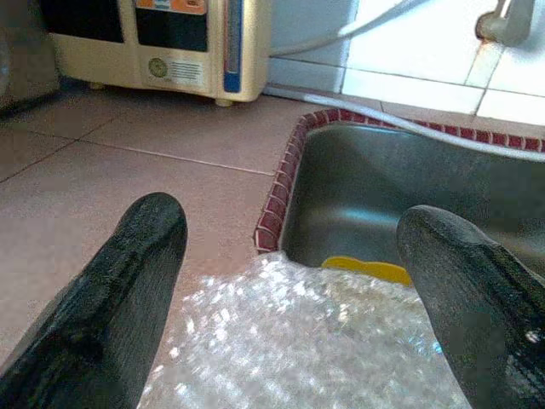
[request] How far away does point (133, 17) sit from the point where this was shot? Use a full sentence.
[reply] Point (133, 17) sits 324 millimeters from the camera.
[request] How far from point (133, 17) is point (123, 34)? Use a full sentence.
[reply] distance from point (123, 34) to point (133, 17) is roughly 20 millimeters
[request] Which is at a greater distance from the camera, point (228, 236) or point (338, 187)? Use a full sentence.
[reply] Checking point (228, 236) against point (338, 187), the farther from the camera turns out to be point (338, 187).
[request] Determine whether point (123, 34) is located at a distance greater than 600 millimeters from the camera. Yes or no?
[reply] No
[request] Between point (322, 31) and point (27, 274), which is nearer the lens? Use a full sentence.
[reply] Of point (27, 274) and point (322, 31), the camera is closer to point (27, 274).
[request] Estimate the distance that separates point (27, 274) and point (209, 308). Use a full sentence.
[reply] The distance of point (27, 274) from point (209, 308) is about 112 millimeters.
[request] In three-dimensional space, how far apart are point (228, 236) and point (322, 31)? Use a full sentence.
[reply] Measured in 3D, the distance from point (228, 236) to point (322, 31) is 353 millimeters.
